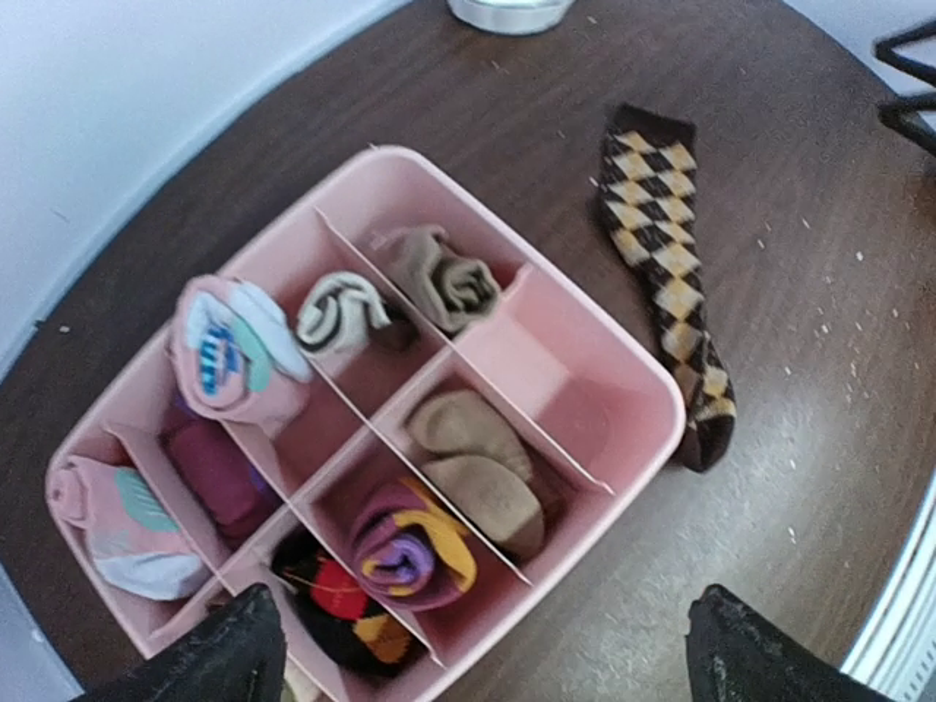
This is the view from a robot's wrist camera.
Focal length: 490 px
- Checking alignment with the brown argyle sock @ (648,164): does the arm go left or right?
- right
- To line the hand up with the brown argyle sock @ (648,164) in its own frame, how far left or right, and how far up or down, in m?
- right 0.132 m, up 0.087 m
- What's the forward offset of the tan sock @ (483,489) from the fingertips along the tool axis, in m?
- 0.145 m
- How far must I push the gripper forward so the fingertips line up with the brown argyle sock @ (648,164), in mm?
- 337 mm
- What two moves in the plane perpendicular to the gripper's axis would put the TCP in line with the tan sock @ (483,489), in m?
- left 0.002 m, down 0.079 m
